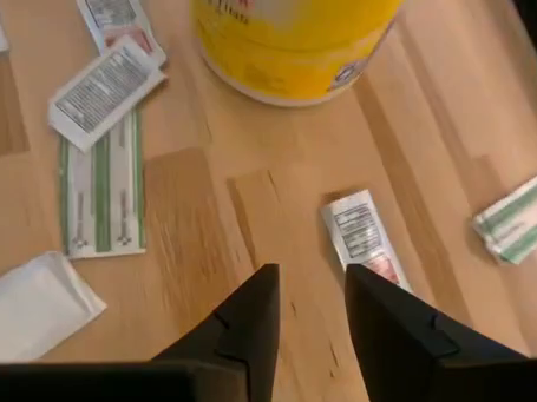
Q: Counting pixel columns from the left edge, does the small red-printed packet at pixel (351, 216) sit in a lower-numbered column than the plain white packet at pixel (39, 304)?
A: no
Q: If the image were rotated 180 degrees, which side of the plain white packet at pixel (39, 304) would the small red-printed packet at pixel (351, 216) be on, right or left?
A: left
